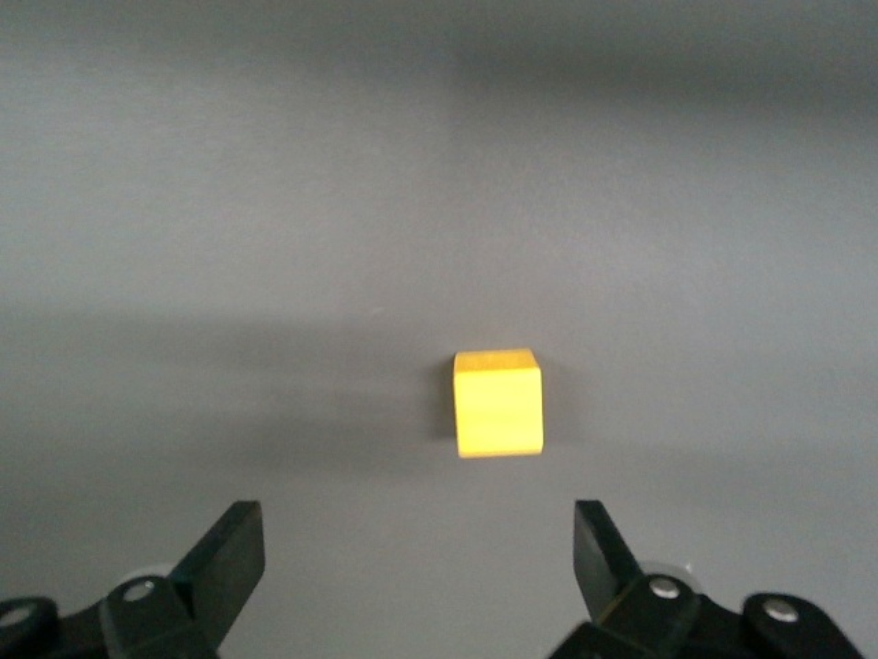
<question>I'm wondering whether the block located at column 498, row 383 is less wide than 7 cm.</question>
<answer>Yes</answer>
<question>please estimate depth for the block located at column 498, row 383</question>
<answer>Approximately 301 mm.</answer>
